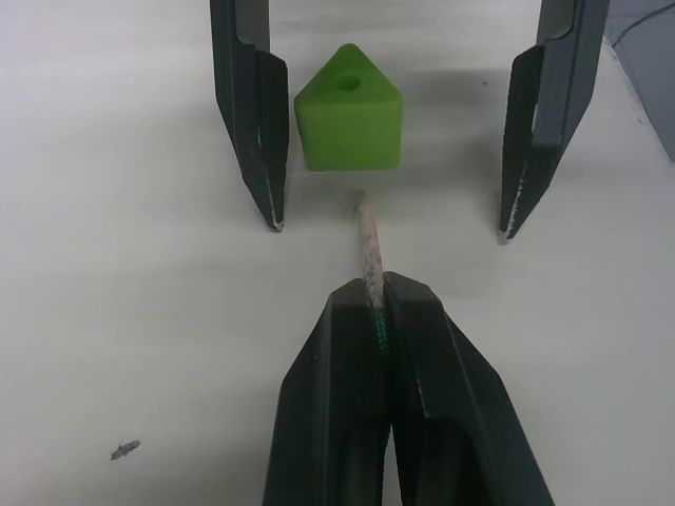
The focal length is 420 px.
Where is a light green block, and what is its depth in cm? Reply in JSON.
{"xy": [350, 109], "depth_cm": 11.9}
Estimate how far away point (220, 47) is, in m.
0.107
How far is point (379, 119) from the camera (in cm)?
12.1
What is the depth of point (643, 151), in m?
0.126
